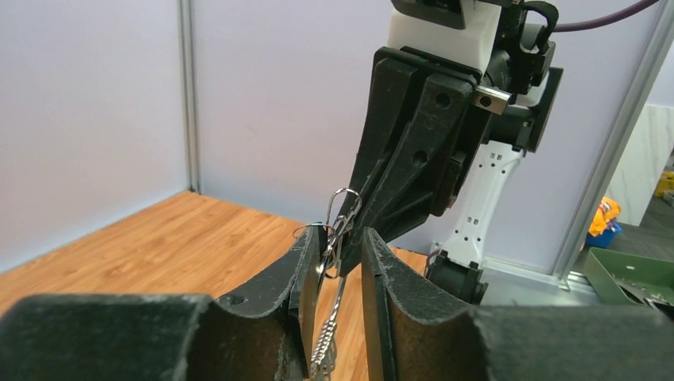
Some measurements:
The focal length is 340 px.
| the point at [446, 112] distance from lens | 0.175m |
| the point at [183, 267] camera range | 0.676m |
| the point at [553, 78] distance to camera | 0.471m |
